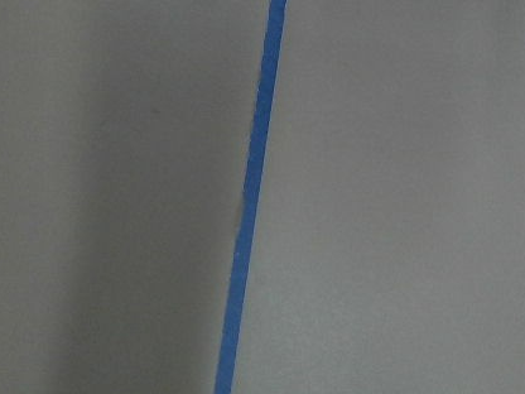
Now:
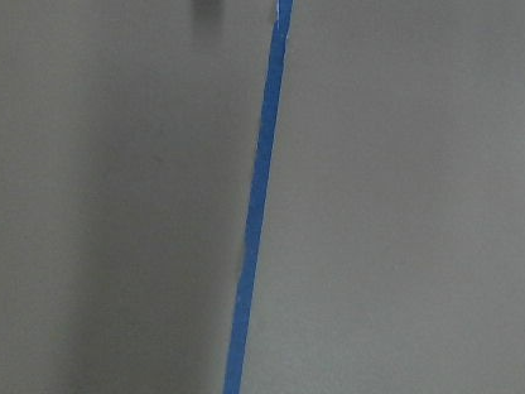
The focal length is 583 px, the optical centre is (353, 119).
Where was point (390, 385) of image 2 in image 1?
[390, 344]
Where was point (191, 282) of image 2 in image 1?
[188, 237]
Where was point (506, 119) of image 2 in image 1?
[517, 75]
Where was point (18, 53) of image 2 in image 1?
out of view
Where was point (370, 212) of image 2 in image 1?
[372, 169]
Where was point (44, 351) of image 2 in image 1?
[41, 303]
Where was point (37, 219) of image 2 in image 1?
[31, 170]
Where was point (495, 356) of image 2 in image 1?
[498, 318]
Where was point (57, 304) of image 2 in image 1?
[53, 257]
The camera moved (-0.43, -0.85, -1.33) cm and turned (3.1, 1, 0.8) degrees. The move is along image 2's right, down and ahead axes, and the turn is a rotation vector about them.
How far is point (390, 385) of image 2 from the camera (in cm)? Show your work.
Same point in image 1: (390, 344)
Lens distortion: small
Corrected for the turn = (390, 344) rotated by (-3.1, -1, -0.8) degrees = (384, 380)
Parallax in x = 384 − 390 = -6 px, too small to triangulate
Estimated depth ≈ 35.2 cm
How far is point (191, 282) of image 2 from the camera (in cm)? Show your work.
Same point in image 1: (188, 237)
Lens distortion: small
Corrected for the turn = (188, 237) rotated by (-3.1, -1, -0.8) degrees = (177, 273)
Parallax in x = 177 − 191 = -14 px
Pixels from centre = 177 − 353 = -176 px
Depth = (focal length × move right − pixels from centre × move ahead) ÷ parallax = (583 × (-0.43) − (-176) × (-1.33)) ÷ (-14) = (-250.69 − 234.08) ÷ (-14) = -484.77 ÷ (-14) = 34.6 cm
